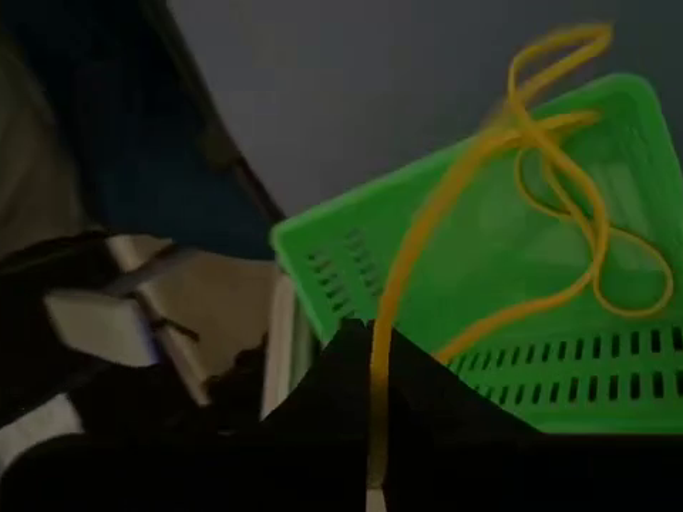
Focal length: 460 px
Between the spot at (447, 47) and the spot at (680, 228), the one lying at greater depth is the spot at (447, 47).
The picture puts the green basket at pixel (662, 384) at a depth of 6.7 inches.
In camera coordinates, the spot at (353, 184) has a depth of 9.7 inches.
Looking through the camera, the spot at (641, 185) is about 7.0 inches away.
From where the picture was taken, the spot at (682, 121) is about 6.5 inches away.
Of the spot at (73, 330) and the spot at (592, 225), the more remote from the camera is the spot at (73, 330).
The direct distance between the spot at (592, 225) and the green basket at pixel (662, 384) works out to 2.6 inches.
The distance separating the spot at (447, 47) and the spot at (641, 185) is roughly 3.6 inches.
